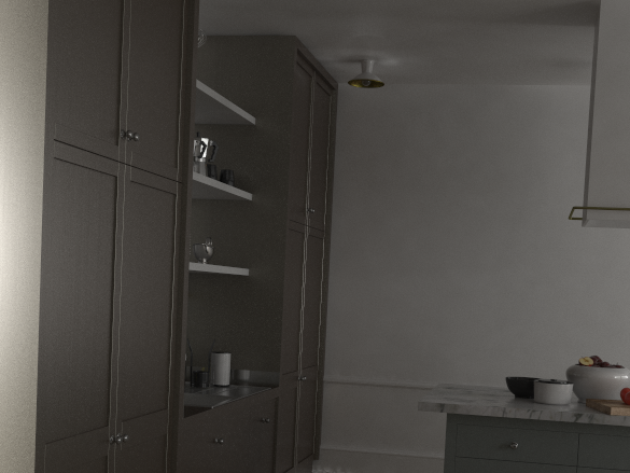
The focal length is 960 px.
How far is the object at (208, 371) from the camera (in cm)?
456.4
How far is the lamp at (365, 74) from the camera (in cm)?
511.9
